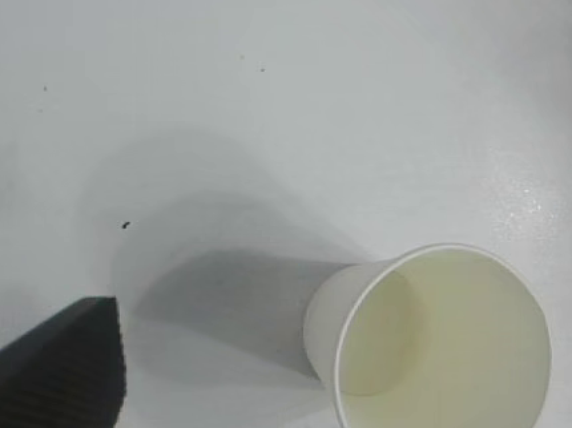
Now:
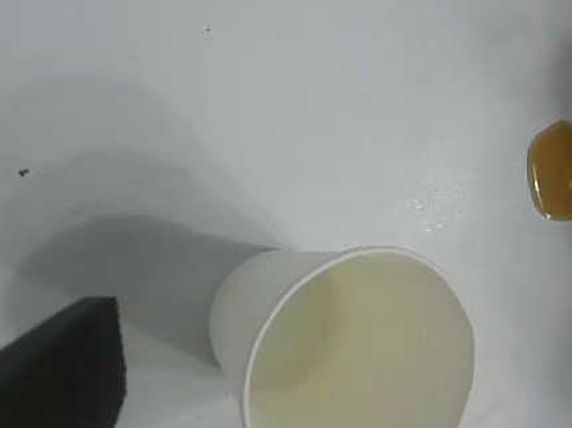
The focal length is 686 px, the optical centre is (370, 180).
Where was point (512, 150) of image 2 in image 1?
[571, 139]
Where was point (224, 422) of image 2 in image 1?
out of view
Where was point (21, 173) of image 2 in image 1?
[124, 226]
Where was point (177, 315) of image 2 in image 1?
[274, 336]
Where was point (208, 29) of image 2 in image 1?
[264, 74]
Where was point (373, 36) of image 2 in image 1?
[416, 54]
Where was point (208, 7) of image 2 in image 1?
[261, 54]
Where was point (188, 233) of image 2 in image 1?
[273, 260]
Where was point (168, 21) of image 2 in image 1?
[228, 73]
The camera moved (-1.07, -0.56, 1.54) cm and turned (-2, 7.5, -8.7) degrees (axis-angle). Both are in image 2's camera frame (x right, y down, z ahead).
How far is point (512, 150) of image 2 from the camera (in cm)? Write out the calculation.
Same point in image 1: (571, 139)
Lens distortion: small
Without the rotation = (571, 139) rotated by (2, -7.5, 8.7) degrees = (483, 140)
Shift in x = 483 − 512 = -29 px
Pixels from centre = 483 − 370 = 113 px
Depth = (focal length × move right − pixels from centre × move ahead) / shift = (686 × (-1.07) − 113 × 1.54) / (-29) = (-734.02 − 174.02) / (-29) = -908.04 / (-29) = 31.3 cm
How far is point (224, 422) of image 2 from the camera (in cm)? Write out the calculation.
Same point in image 1: out of view, so can't triangulate
Depth by eye ≈ 24.4 cm
